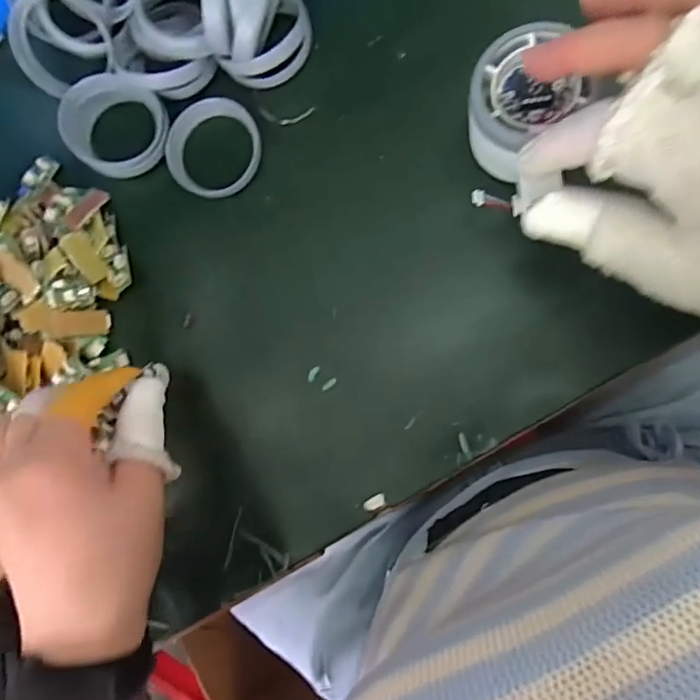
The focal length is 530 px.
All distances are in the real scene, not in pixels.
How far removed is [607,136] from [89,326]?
1.007 ft

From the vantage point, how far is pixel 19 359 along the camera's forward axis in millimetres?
326

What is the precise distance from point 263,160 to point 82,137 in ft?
0.377

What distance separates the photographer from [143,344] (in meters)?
0.333

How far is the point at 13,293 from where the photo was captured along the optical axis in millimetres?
338

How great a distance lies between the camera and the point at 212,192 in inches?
12.83

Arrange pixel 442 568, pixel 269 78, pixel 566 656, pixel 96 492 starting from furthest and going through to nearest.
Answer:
pixel 269 78 → pixel 442 568 → pixel 96 492 → pixel 566 656

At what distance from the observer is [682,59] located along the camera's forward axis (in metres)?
0.174

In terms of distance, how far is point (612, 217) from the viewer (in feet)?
0.667

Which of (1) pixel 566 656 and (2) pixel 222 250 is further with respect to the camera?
(2) pixel 222 250

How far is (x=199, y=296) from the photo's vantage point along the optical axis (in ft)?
1.070

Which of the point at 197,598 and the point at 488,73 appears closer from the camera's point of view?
the point at 488,73

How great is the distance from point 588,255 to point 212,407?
0.734ft

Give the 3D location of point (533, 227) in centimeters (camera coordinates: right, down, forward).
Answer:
(7.6, -5.1, 22.0)

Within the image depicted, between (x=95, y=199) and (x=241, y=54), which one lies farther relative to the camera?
(x=95, y=199)

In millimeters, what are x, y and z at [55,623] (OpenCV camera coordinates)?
(-123, 114, 223)

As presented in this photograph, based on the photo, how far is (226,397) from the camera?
0.321 meters

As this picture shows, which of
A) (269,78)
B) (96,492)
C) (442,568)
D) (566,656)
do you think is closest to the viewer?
(566,656)

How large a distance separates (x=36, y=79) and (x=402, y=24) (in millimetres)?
235

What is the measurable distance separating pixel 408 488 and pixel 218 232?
189 mm

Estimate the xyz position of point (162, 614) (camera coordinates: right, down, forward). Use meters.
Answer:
(-0.110, 0.155, 0.311)

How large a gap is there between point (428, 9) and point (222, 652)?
0.901 m

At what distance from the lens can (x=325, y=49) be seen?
1.080 feet
